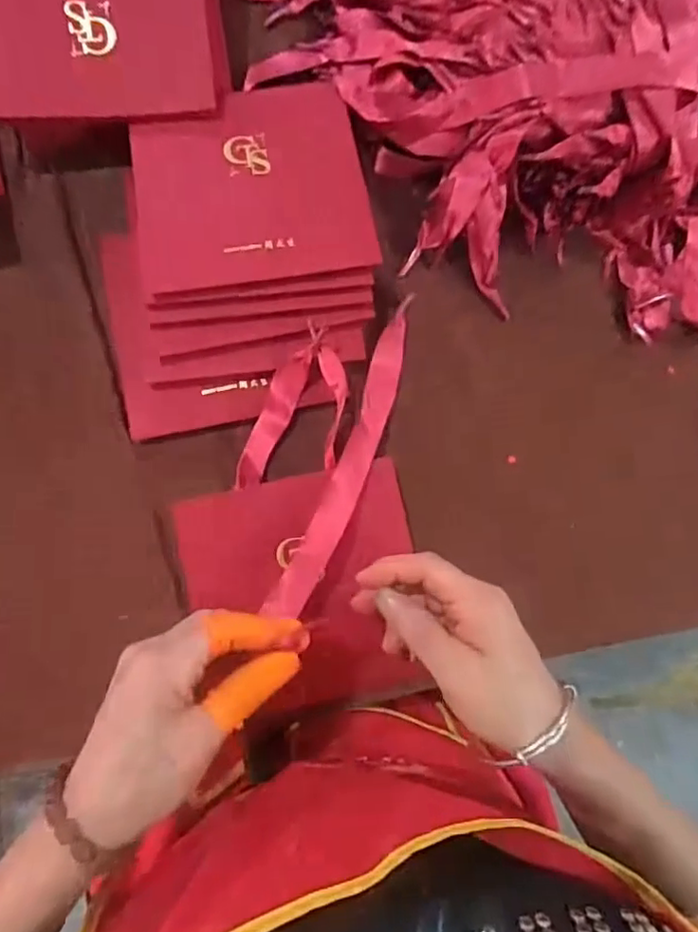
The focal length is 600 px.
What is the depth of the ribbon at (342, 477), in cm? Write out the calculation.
Edge pixels: (411, 296), (272, 616)
Actual size ≈ 21.4 cm
Size in the image = √((411 − 272)² + (616 − 296)²) = 349 px
Distance = focal length × actual size / size in the image = 600 × 21.4 / 349 = 36.8 cm
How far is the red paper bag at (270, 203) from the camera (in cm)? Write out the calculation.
Edge pixels: (135, 203), (361, 170)
Actual size ≈ 14.1 cm
Size in the image = √((361 − 135)² + (203 − 170)²) = 228 px
Distance = focal length × actual size / size in the image = 600 × 14.1 / 228 = 37.1 cm
